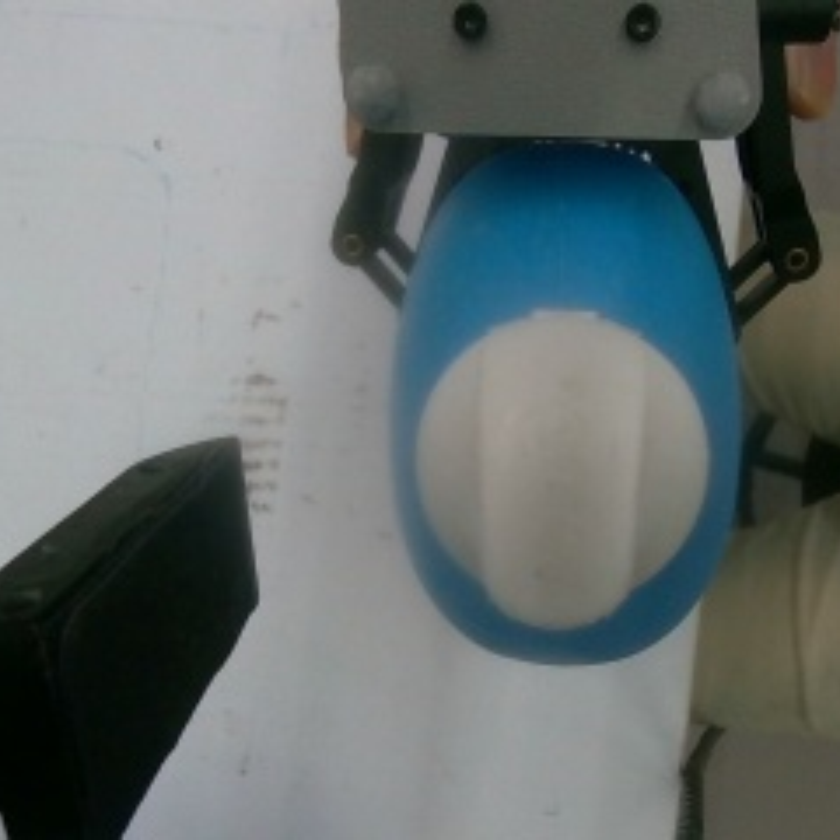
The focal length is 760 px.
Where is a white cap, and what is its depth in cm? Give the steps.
Pixel: (561, 446)
Edges: (467, 355), (659, 569)
Span in the image = √((659 - 467)² + (569 - 355)²) = 288 px
Actual span ≈ 3.6 cm
Distance from the camera = focal length · actual span / span in the image = 760 · 3.6 / 288 = 9.5 cm
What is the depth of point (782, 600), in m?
0.504
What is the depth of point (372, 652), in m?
0.388
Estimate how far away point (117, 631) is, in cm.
6.9
